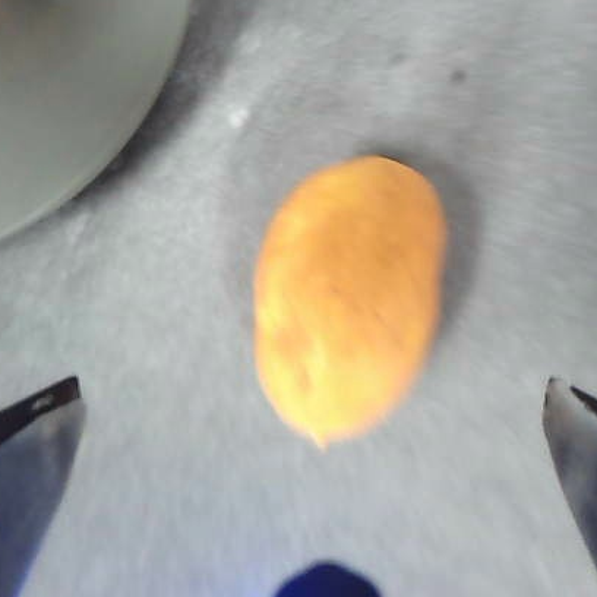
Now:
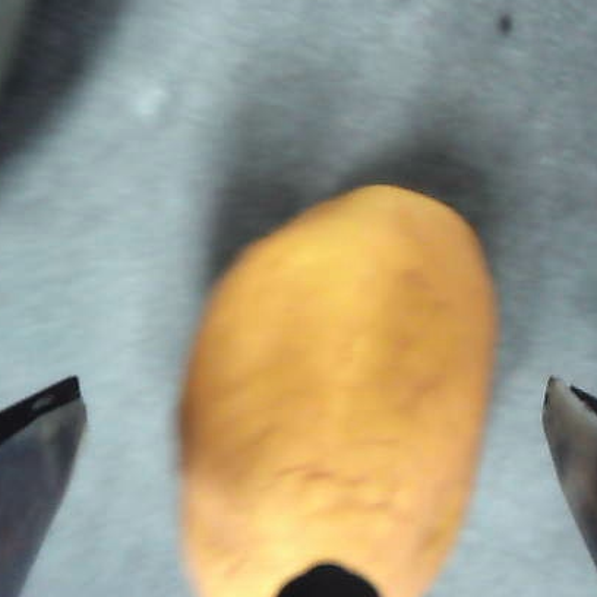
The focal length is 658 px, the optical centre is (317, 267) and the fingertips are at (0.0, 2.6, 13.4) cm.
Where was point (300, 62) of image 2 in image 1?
[333, 96]
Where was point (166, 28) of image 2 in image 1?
[251, 75]
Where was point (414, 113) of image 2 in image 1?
[401, 127]
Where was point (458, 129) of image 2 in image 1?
[428, 137]
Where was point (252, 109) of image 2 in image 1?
[302, 123]
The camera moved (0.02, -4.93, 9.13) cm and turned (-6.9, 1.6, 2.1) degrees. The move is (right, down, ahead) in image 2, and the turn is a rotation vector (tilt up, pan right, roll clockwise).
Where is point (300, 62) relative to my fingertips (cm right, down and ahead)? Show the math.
In image 1: (333, 96)
Lens distortion: small
Corrected for the turn = (333, 96) rotated by (6.9, -1.6, -2.1) degrees = (307, 8)
Shift in y = 8 - 62 = -54 px
Pixels from centre = 8 - 267 = -259 px
Depth = (focal length · move down - pixels from centre · move ahead) / shift = (658 · (-4.93) - (-259) · 9.13) / (-54) = (-3243.94 - (-2364.67)) / (-54) = -879.27 / (-54) = 16.3 cm
Right of the camera = (x - centre x) · depth / focal length = (300 - 317) · 16.3 / 658 = -0.4 cm
Down from the camera = (y - centre y) · depth / focal length = (62 - 267) · 16.3 / 658 = -5.1 cm
Offset = (right, down, depth) - fingertips = (-0.4, -5.1, 16.3) - (0.0, 2.6, 13.4) = (-0.4, -7.7, 2.9) cm
Between the fingers? no
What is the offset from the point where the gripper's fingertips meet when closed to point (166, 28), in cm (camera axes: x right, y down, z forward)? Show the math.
In image 1: (251, 75)
Lens distortion: small
Corrected for the turn = (251, 75) rotated by (6.9, -1.6, -2.1) degrees = (220, -12)
Shift in x = 220 - 166 = 54 px
Pixels from centre = 220 - 317 = -97 px
Depth = (focal length · move right - pixels from centre · move ahead) / shift = (658 · 0.02 - (-97) · 9.13) / 54 = (13.16 - (-885.61)) / 54 = 898.77 / 54 = 16.6 cm
Right of the camera = (x - centre x) · depth / focal length = (166 - 317) · 16.6 / 658 = -3.8 cm
Down from the camera = (y - centre y) · depth / focal length = (28 - 267) · 16.6 / 658 = -6.0 cm
Offset = (right, down, depth) - fingertips = (-3.8, -6.0, 16.6) - (0.0, 2.6, 13.4) = (-3.8, -8.6, 3.2) cm
Between the fingers? no
